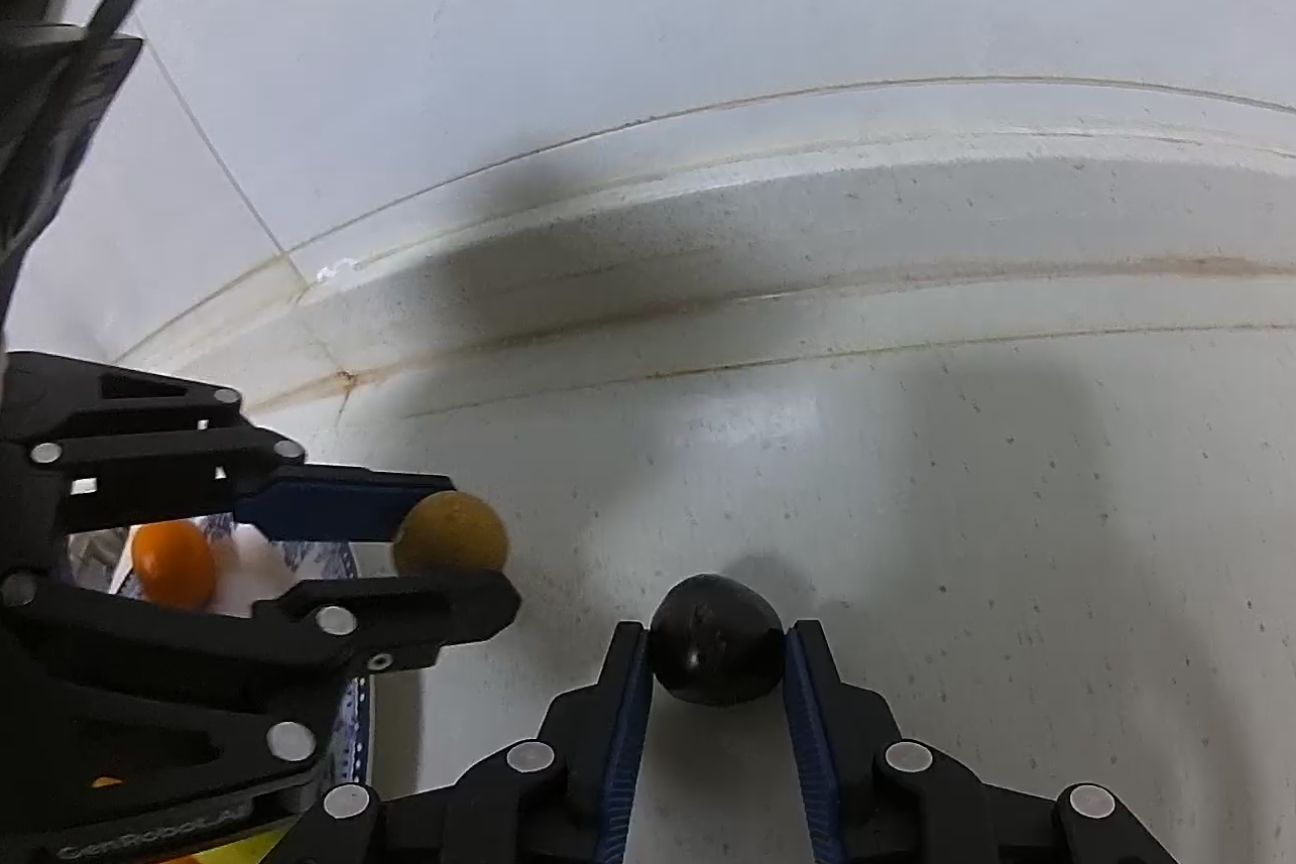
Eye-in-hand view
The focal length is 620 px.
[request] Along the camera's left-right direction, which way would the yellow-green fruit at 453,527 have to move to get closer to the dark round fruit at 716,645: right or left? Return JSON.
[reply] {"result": "right"}
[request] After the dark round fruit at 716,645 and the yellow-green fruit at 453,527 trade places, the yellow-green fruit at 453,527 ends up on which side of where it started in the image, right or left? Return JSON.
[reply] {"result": "right"}
